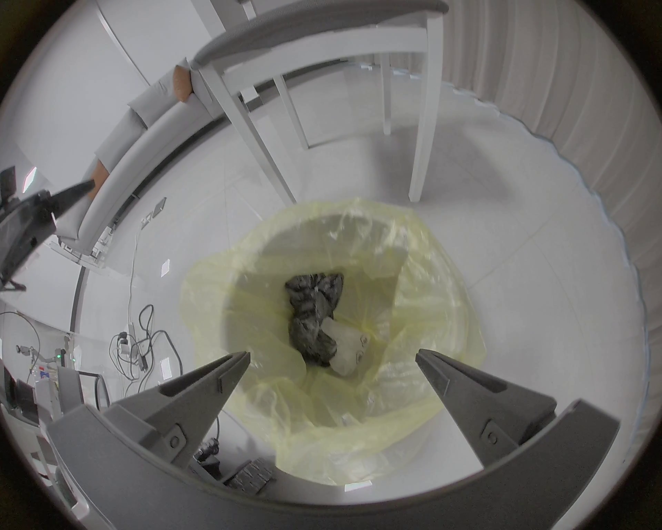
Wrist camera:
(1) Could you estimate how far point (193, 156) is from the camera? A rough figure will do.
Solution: 72 cm.
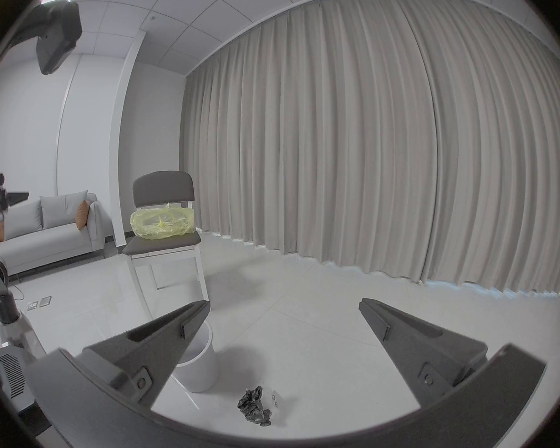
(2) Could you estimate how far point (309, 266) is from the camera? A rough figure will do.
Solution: 136 cm.
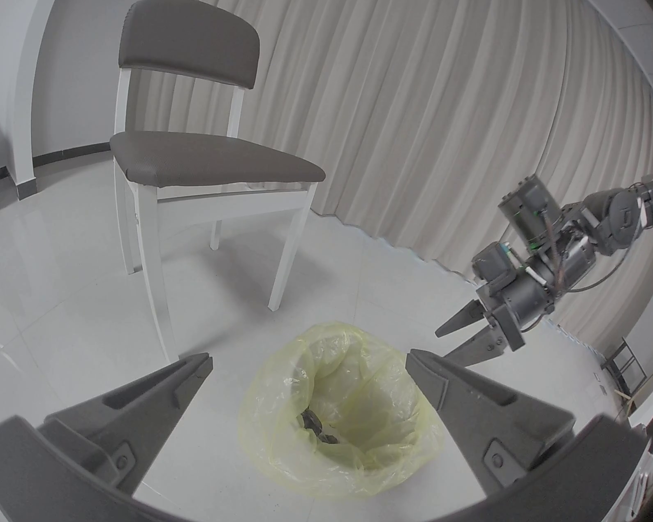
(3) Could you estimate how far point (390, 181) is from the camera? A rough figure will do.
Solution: 127 cm.
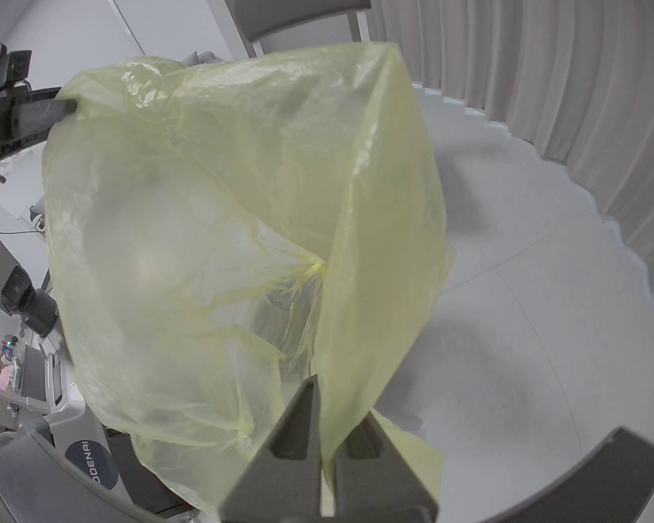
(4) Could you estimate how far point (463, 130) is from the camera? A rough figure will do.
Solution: 91 cm.
